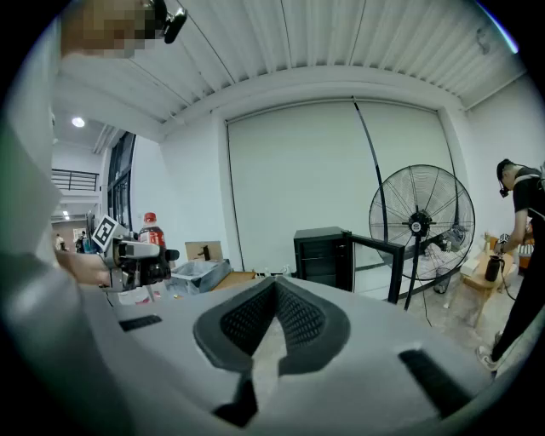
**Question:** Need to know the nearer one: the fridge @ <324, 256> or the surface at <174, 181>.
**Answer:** Pretty sure it's the fridge @ <324, 256>.

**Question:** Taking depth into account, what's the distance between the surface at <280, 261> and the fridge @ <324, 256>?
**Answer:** Around 0.70 meters.

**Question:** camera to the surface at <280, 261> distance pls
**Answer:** The camera is 1.51 meters from the surface at <280, 261>.

